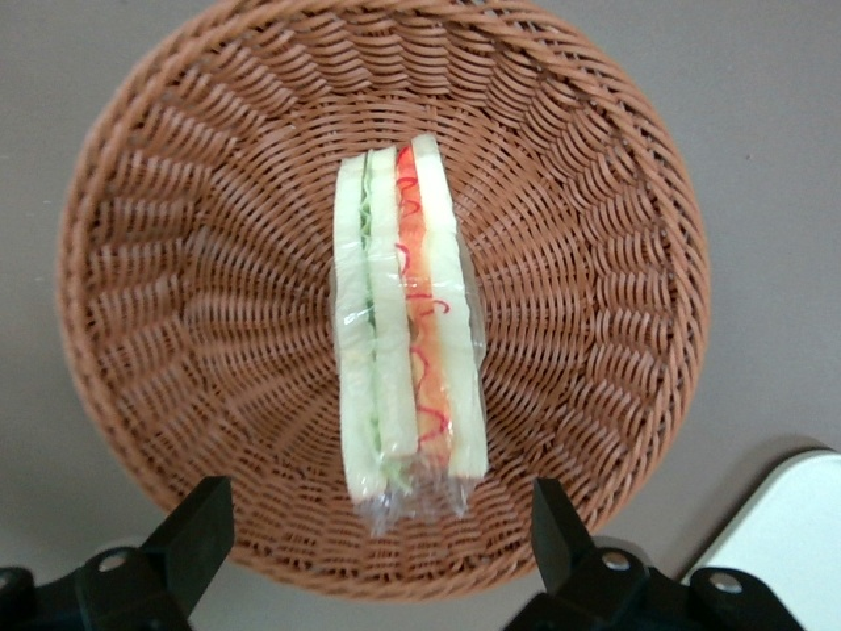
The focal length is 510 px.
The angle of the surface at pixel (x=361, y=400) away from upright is 53 deg.
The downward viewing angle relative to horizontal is 77 deg.
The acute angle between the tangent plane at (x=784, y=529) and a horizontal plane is 8 deg.
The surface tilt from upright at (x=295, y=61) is 27 deg.
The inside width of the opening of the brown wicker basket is 276 mm.
